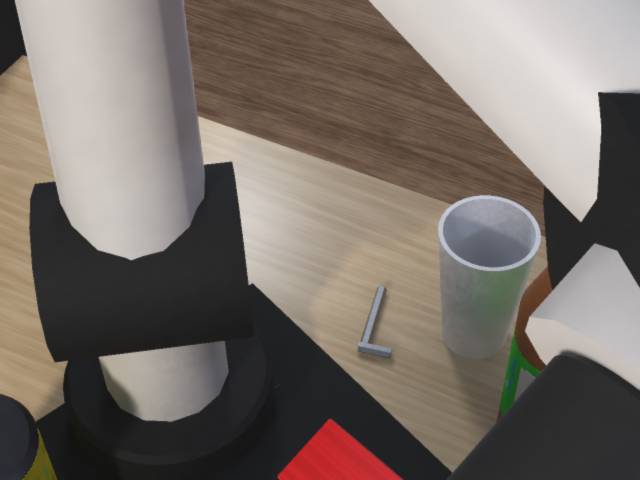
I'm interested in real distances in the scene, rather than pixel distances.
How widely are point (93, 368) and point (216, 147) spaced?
257mm

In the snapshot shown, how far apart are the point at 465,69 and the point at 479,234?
417 mm

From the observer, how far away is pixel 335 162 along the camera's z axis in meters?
1.799

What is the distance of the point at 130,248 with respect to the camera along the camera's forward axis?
588 millimetres

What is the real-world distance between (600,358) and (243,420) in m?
0.420

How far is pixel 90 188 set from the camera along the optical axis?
0.567 meters

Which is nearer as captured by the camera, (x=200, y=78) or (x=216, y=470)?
(x=216, y=470)

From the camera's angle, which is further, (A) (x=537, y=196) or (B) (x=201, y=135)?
(A) (x=537, y=196)

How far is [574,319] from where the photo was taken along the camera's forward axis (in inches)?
12.03

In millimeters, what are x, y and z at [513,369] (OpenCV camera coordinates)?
(114, 76, 651)

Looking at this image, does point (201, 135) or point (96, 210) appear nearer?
point (96, 210)

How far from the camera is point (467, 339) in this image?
0.753m

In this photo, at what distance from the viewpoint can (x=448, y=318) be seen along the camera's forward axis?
0.751m

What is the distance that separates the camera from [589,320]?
302mm

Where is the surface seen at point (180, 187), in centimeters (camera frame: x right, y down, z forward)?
(-7.3, -2.8, 58.1)

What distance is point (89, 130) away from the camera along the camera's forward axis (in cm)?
54.5

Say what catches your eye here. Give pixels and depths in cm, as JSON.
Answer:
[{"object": "cup", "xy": [480, 289], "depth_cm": 70.3}]

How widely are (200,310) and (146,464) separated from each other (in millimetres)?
133
